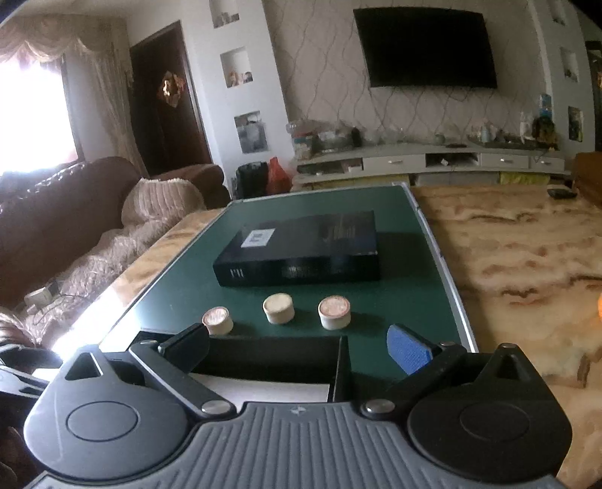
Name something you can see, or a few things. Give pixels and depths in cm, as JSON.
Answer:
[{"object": "open black box", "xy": [271, 361], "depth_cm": 28.1}, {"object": "black book", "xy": [301, 251], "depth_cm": 42.9}, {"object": "TV cabinet", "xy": [432, 161], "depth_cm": 176.8}, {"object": "marble-patterned table", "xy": [527, 264], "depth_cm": 36.9}]

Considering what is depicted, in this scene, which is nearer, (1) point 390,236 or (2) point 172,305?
(2) point 172,305

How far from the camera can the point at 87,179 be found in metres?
1.31

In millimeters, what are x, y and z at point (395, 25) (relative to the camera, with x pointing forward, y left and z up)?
(1424, -704, 1696)

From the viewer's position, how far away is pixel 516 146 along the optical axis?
4.944 ft

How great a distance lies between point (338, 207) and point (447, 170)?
4.837 ft

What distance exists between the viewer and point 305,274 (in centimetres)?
42.7

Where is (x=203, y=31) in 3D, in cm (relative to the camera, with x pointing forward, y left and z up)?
(170.8, 81.2, 194.8)

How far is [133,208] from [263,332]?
1427 millimetres

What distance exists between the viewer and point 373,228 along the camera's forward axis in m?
0.45

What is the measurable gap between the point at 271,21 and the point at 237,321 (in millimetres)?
2358

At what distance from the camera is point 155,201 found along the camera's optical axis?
136.5 cm

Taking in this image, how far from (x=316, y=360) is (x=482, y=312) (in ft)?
0.77

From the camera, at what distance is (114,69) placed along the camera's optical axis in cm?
177.1

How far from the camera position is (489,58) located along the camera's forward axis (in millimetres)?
1331

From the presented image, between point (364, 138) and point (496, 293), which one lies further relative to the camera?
point (364, 138)

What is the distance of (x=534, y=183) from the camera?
155.9cm

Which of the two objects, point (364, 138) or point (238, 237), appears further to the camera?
point (364, 138)
